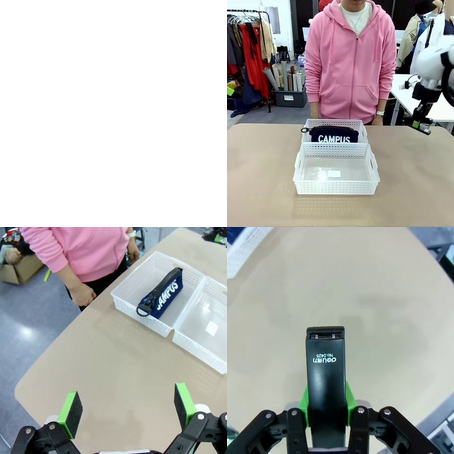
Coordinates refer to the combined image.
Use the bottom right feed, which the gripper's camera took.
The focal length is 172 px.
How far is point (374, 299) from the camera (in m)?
0.268
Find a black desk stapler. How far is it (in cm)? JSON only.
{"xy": [325, 383], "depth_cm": 11.2}
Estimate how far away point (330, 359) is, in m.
0.111
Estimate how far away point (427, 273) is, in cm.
24.8
